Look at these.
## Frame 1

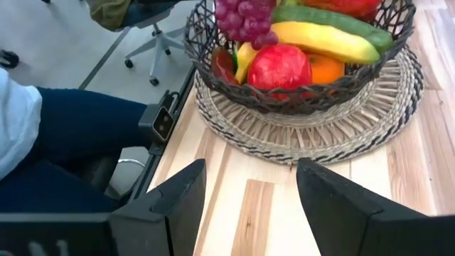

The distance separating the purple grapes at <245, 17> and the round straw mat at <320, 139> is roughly 195 mm.
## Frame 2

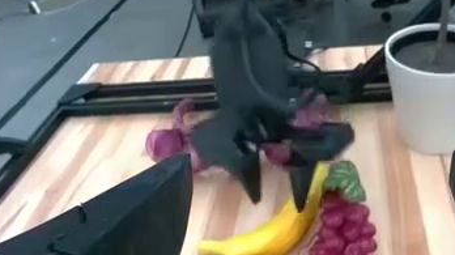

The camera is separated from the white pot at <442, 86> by 460 mm.
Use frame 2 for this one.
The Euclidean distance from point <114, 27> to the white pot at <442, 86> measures 3084 mm.
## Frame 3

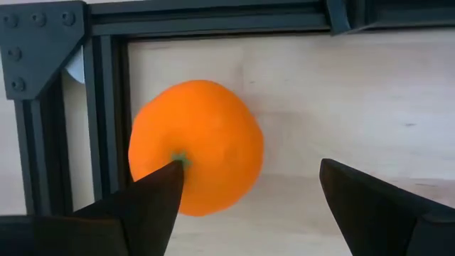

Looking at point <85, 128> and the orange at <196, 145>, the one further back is point <85, 128>.
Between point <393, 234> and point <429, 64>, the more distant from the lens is point <429, 64>.
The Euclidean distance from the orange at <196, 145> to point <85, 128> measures 115 mm.
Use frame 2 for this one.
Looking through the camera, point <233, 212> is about 547 mm away.
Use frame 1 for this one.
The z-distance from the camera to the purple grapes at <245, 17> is 279 mm.
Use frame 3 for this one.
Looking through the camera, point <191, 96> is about 119 mm away.
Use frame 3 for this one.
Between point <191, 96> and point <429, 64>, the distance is 151 mm.
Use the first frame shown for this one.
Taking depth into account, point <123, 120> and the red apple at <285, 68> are 599 mm apart.
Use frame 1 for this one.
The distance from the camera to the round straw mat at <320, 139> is 337 mm.
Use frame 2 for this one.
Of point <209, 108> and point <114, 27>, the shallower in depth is point <209, 108>.
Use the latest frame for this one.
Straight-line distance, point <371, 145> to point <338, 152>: 22 mm.
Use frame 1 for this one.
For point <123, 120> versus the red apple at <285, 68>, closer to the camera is the red apple at <285, 68>.
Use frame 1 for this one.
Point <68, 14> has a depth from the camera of 2819 mm.
